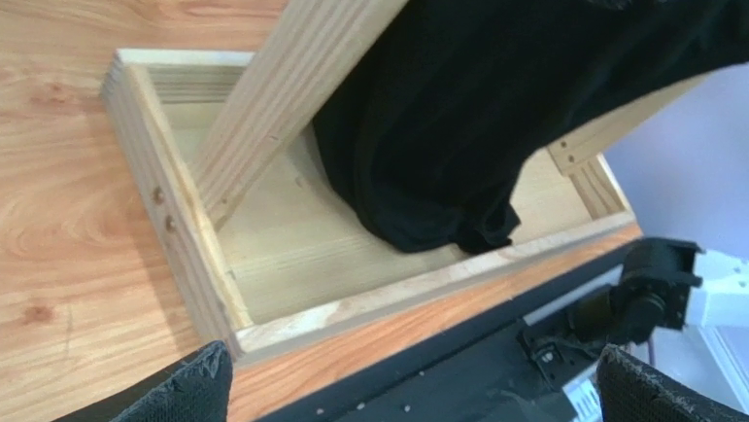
**Question:** Ignoring the half of the frame that the part of the fabric at (573,10) is missing from, which half remains to look at, right or left?
**Answer:** Right.

**Question:** To slide the fabric at (573,10) away from the centre of the photo, which side of it should you push on, right or left?
**Answer:** Left.

